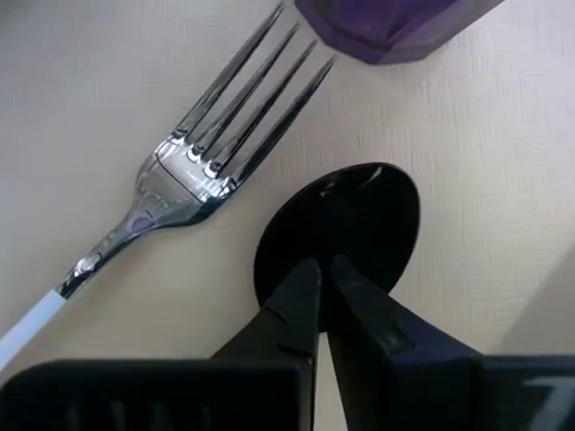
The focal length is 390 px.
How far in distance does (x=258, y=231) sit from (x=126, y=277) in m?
0.039

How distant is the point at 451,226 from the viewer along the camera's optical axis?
0.399 feet

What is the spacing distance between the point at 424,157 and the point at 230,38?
0.232ft

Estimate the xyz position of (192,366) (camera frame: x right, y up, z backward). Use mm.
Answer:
(-9, -14, -36)

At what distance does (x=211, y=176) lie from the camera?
115mm

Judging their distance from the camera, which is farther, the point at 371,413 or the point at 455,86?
the point at 455,86

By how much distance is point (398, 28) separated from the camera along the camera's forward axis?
0.104 m

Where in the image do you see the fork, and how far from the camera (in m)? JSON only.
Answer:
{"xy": [199, 156], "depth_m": 0.115}

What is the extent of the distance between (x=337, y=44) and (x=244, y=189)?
0.175ft

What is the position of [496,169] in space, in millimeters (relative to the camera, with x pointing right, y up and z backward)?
(68, 15, -125)

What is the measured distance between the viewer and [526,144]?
127 millimetres

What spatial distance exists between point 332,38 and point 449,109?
0.145 ft

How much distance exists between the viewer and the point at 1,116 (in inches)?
4.36

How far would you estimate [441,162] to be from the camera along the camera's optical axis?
123mm

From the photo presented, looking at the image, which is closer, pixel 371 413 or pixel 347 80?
pixel 371 413

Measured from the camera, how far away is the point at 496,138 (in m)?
0.126

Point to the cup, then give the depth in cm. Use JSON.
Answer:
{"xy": [392, 24], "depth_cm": 10.2}

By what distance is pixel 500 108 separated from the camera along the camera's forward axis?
5.02 inches

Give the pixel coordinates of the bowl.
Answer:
(330, 259)

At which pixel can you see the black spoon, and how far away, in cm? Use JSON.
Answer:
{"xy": [338, 234], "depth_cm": 11.2}

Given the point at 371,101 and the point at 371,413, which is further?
the point at 371,101
